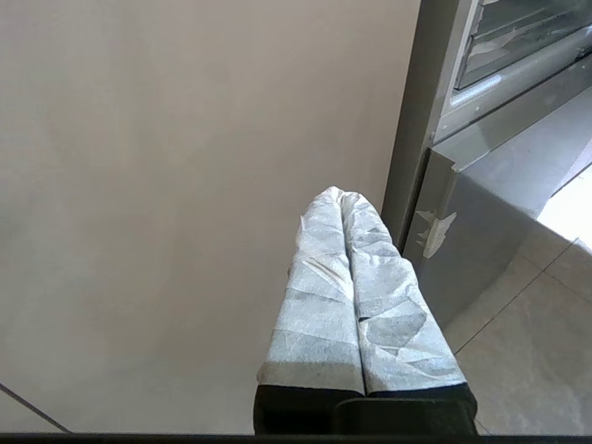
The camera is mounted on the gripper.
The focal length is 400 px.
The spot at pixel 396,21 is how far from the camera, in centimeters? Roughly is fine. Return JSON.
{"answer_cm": 44}
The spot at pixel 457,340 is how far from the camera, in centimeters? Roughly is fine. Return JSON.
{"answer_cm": 109}
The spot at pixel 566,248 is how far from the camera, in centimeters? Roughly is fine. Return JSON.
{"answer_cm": 129}
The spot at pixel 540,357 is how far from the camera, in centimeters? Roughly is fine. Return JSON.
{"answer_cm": 106}
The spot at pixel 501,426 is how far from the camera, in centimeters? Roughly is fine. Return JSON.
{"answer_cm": 95}
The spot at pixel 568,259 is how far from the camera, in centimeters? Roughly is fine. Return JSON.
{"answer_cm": 126}
